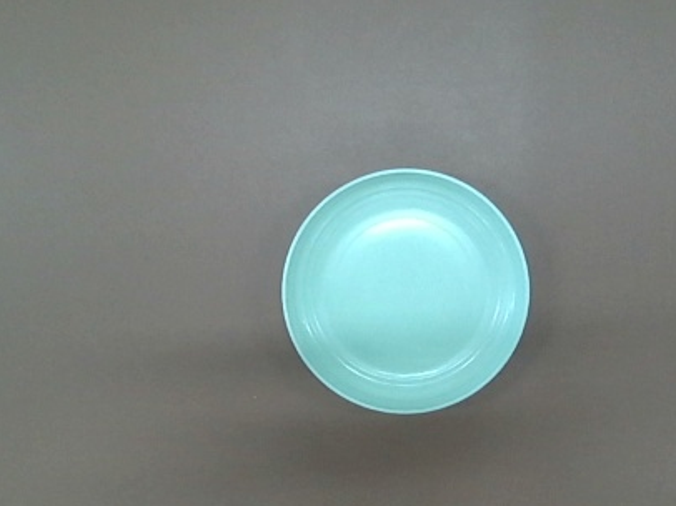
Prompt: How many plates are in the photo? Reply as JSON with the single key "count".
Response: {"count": 1}

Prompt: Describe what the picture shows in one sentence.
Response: An empty, round, pale mint-green plate sits on a plain greyish-brown surface.

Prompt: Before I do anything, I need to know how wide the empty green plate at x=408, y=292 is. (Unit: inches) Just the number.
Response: 7.8

